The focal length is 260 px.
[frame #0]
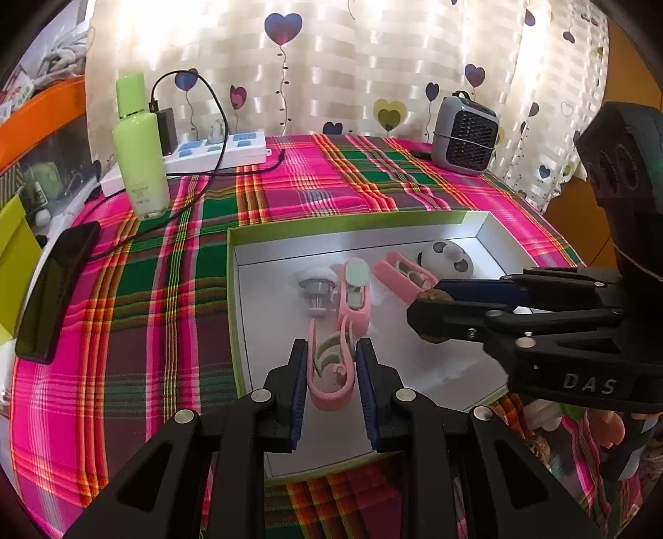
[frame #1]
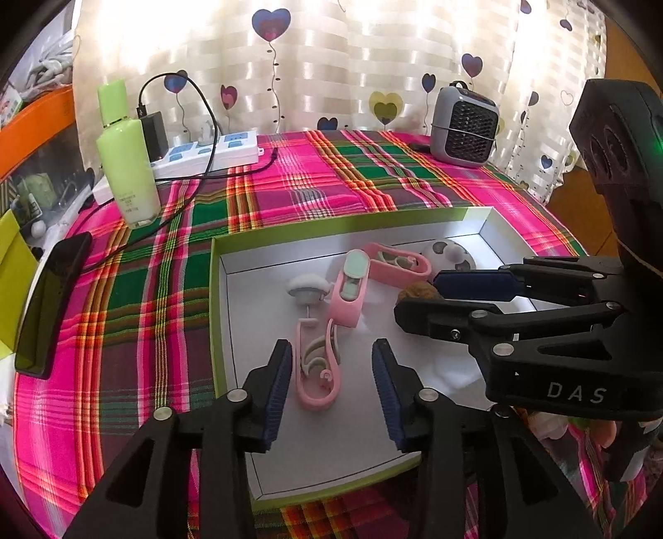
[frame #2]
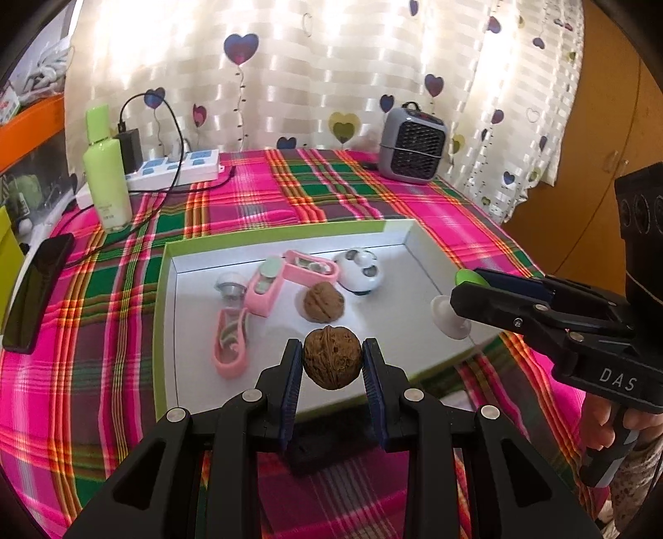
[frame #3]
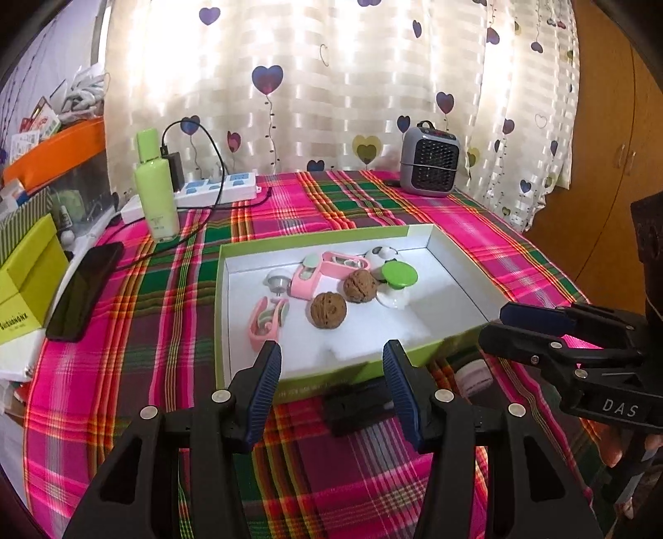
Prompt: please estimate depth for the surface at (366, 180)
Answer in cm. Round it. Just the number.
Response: 49

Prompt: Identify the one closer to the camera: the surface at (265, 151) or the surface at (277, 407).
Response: surface at (277, 407)

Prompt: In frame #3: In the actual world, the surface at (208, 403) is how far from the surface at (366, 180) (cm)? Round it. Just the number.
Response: 50

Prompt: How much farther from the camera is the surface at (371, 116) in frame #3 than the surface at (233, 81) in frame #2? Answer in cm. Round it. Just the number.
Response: 17

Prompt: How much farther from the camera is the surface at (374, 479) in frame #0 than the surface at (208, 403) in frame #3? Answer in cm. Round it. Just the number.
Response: 3

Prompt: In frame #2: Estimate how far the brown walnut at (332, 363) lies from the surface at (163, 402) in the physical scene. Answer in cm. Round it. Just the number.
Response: 10

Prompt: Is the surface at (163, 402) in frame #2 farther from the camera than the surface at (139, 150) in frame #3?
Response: no

